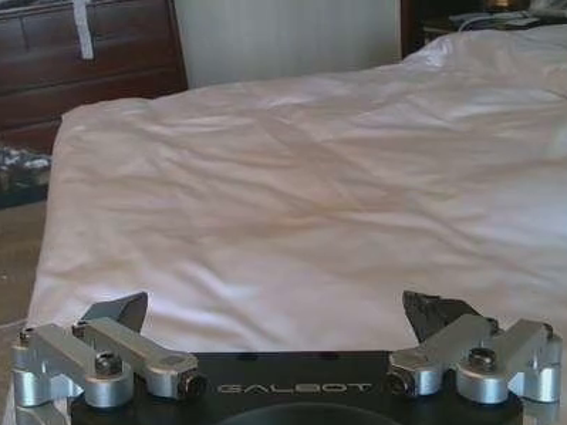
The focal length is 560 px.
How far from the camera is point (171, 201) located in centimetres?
86.6

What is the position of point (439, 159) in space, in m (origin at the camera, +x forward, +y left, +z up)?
(0.928, -0.254, 0.087)

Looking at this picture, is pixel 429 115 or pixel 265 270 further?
pixel 429 115

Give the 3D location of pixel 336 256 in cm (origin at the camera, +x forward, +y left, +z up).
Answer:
(65.5, -6.0, -5.0)

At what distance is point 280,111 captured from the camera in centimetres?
130.6

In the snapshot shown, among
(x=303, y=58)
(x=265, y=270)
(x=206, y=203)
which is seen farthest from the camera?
(x=303, y=58)

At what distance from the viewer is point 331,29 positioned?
3.68 metres

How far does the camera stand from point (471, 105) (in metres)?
1.21

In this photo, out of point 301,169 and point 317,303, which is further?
point 301,169

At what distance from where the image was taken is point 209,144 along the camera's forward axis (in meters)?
1.13

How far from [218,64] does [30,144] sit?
128.5cm

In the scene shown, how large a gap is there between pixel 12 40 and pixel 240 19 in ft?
4.62

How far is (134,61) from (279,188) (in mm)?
2275

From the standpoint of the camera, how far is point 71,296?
2.100ft

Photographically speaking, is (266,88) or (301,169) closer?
(301,169)

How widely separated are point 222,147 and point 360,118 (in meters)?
0.30

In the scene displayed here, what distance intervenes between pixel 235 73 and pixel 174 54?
0.70 meters

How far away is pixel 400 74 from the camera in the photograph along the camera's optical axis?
160.9 cm

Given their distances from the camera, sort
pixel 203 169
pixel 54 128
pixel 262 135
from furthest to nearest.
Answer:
pixel 54 128
pixel 262 135
pixel 203 169

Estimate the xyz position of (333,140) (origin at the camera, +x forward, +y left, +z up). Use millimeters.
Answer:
(1079, -95, 140)

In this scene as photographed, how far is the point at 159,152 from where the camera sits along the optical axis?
109.8 cm

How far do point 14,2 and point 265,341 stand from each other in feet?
8.93

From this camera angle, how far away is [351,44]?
12.368 ft
